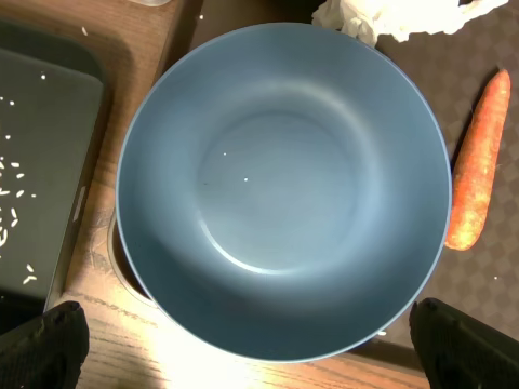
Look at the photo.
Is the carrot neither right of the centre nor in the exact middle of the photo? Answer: no
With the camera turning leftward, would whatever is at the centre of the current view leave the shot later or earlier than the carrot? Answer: later
